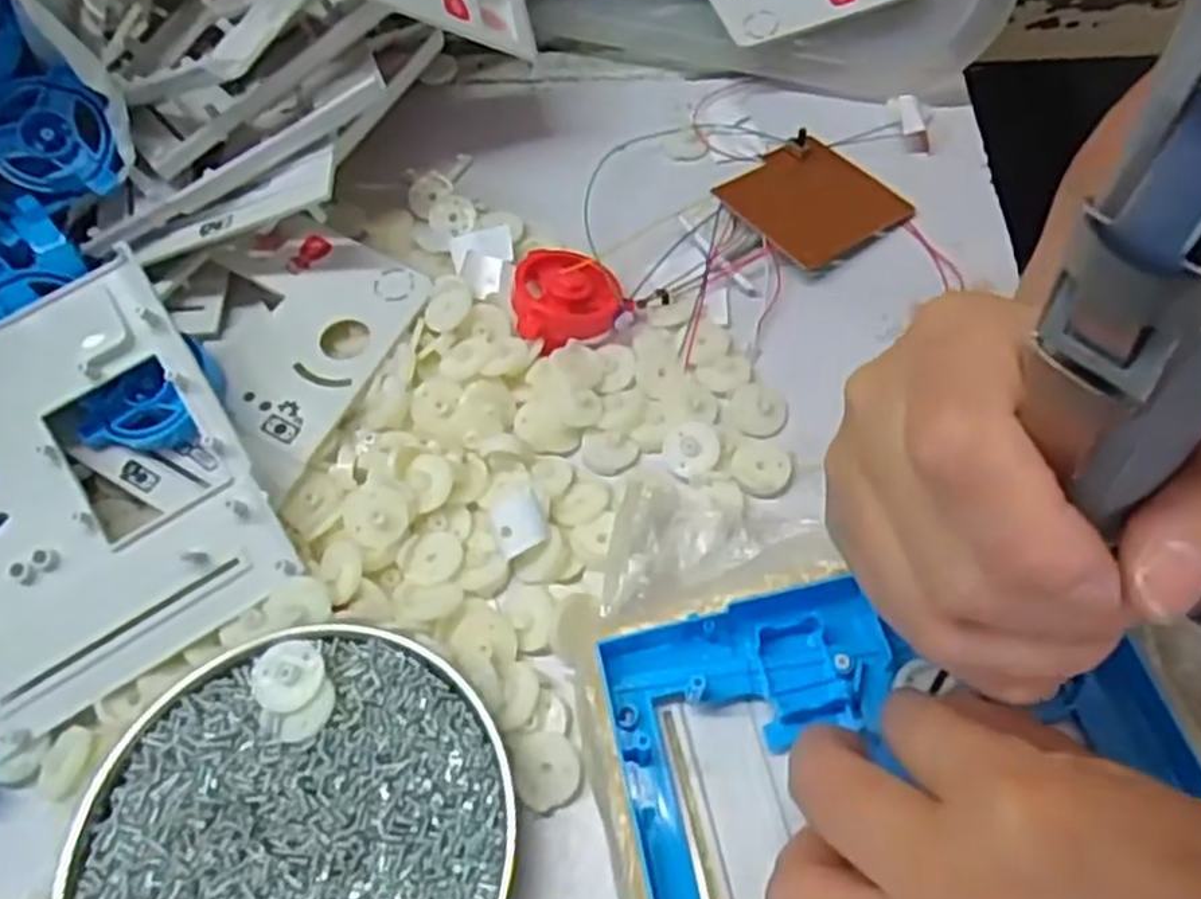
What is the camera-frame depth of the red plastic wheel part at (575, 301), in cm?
41.2
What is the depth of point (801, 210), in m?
0.44
